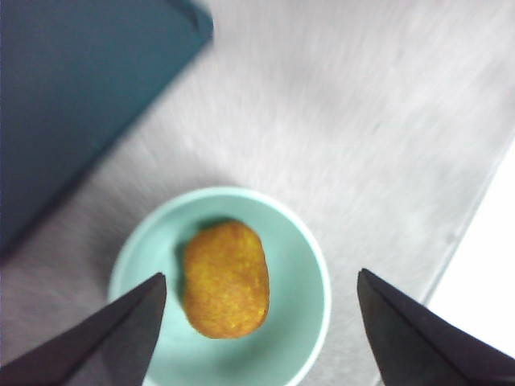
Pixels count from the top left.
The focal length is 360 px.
Sideways, where's the plate @ 156,251 compared to the fingertips?
My estimate is 2.9 in to the left.
Would the tool's pointing direction hit within 1.2 in of the teal-green bowl @ 302,266?
no
Measure the sideways offset of the orange-brown fruit @ 226,278 from the jaws.
For the orange-brown fruit @ 226,278: 0.9 in to the left.
find the forward offset of the plate @ 156,251 from the fingertips along the approach axis
I'd say 4.4 in.
